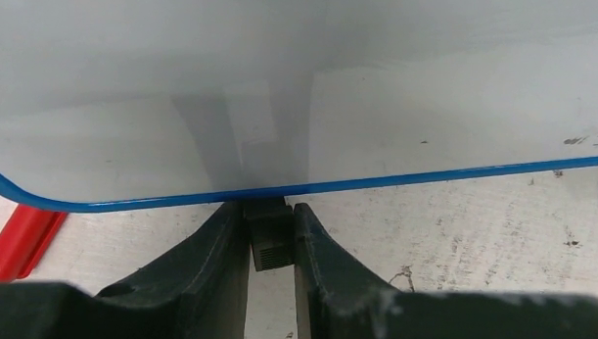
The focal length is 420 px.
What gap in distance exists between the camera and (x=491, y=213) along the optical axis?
16.8cm

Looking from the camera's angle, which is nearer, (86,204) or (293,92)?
(293,92)

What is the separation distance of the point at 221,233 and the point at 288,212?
26 millimetres

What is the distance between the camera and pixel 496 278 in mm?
174

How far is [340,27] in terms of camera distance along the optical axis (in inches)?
2.89

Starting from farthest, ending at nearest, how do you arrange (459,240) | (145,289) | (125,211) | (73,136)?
(459,240) → (125,211) → (73,136) → (145,289)

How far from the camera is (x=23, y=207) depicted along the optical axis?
0.445 ft

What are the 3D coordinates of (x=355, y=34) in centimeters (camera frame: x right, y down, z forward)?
(1.0, -2.4, 7.6)

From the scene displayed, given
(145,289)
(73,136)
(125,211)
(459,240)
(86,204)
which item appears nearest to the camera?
(145,289)

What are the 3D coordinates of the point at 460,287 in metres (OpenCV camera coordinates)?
(0.065, 0.047, 0.173)

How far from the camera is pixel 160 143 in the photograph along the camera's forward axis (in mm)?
100

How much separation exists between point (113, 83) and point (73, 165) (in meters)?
0.036

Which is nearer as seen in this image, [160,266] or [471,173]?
[160,266]

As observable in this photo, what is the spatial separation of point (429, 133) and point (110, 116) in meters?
0.078

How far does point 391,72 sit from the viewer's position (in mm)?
87

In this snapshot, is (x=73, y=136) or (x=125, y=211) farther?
(x=125, y=211)

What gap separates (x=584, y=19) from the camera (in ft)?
0.262

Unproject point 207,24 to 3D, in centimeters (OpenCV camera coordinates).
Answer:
(-1.5, -2.4, 6.9)

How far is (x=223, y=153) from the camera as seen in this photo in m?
0.108

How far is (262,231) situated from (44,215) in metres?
0.075

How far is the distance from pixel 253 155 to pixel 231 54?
0.125 ft

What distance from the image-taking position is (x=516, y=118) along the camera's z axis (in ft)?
0.363

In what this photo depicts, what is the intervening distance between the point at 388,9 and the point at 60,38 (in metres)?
0.055
